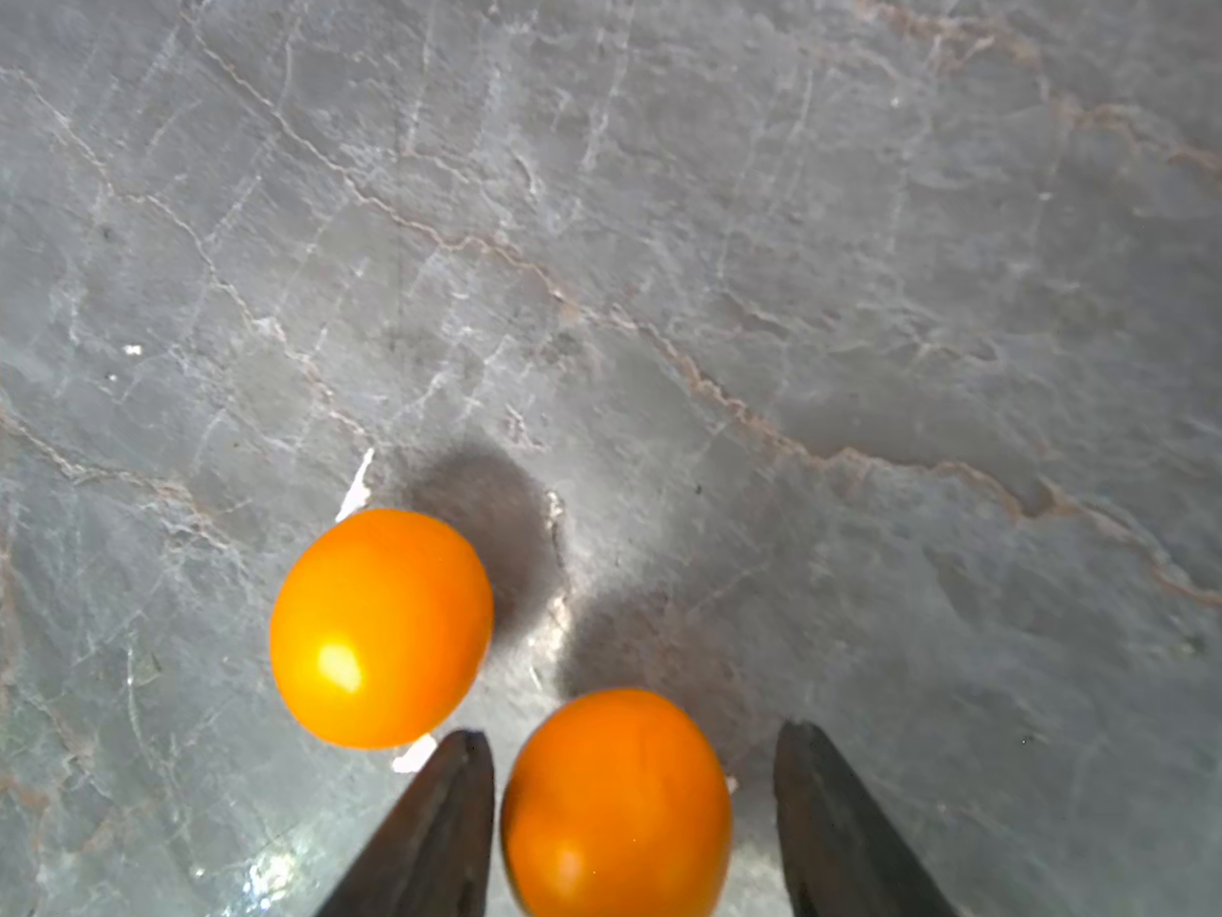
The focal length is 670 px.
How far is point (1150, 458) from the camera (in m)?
0.093
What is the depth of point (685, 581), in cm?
10.9
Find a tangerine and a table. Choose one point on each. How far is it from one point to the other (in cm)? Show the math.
Tangerine: at (615, 830), depth ≈ 8.3 cm
Table: at (730, 152), depth ≈ 10.7 cm
Difference in the image plane ≈ 8.9 cm
Depth difference = 10.7 - 8.3 = 2.4 cm
Total distance = √(difference in the image plane² + depth difference²) = √(8.9² + 2.4²) = 9.2 cm
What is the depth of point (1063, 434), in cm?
9.5
